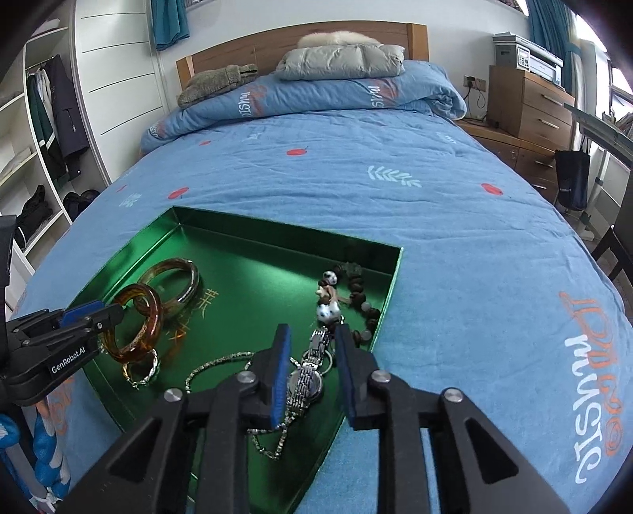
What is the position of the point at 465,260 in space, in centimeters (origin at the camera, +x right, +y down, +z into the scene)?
(15.3, -0.6, 21.0)

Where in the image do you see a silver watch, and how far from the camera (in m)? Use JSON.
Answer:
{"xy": [307, 376], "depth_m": 0.139}

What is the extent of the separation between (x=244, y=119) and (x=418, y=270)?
1035mm

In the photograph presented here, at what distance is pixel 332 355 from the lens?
0.523ft

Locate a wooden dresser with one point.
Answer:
(526,103)

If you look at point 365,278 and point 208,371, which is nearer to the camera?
point 208,371

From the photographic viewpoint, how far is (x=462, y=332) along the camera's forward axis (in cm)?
15.7

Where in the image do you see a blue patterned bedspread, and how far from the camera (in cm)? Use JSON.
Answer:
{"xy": [435, 198], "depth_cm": 30.1}

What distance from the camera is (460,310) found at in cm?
17.1

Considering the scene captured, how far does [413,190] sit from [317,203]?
0.467ft

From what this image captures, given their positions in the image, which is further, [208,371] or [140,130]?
[140,130]

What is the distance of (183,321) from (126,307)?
0.09m

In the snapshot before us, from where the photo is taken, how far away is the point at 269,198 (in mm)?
331

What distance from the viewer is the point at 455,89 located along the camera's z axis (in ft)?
2.37

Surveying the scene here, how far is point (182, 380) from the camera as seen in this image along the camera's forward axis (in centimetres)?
14.9

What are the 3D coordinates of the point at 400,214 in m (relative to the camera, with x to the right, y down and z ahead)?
(0.106, -0.063, 0.279)

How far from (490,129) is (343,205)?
1.26 metres

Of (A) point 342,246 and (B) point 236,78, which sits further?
(B) point 236,78

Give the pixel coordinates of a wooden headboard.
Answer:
(245, 51)

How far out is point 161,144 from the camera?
931mm

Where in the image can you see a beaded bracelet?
(348,293)

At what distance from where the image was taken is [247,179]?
1.288ft
